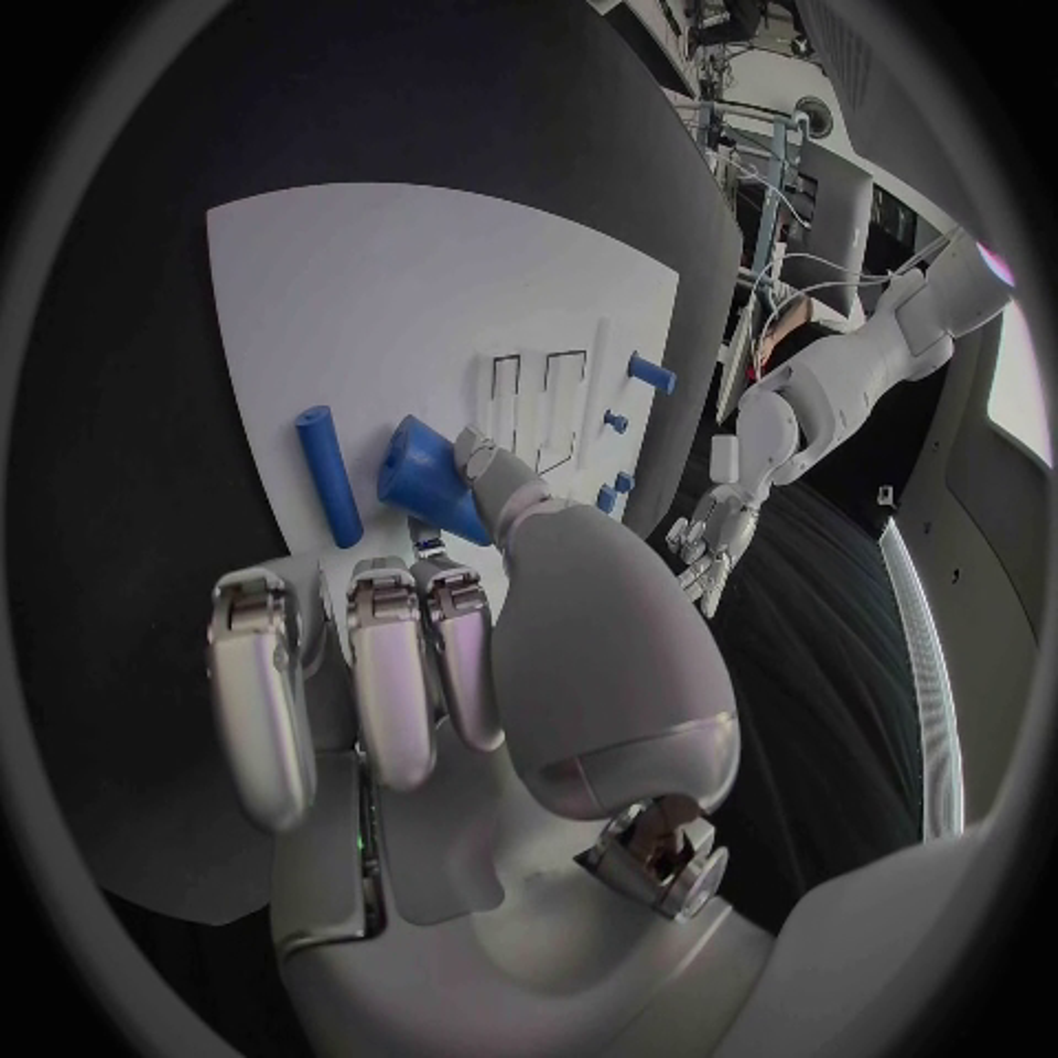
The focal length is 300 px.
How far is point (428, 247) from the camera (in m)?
0.106
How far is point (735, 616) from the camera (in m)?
0.886
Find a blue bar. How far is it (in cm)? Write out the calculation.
Location: (327, 472)
Opposite edges: (310, 410), (348, 546)
Size in pixels = √((348 - 310)² + (546 - 410)²) = 141 px
Real size ≈ 5.1 cm
Distance from the camera = focal length · real size / size in pixels = 300 · 5.1 / 141 = 10.9 cm
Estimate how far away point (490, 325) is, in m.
0.146
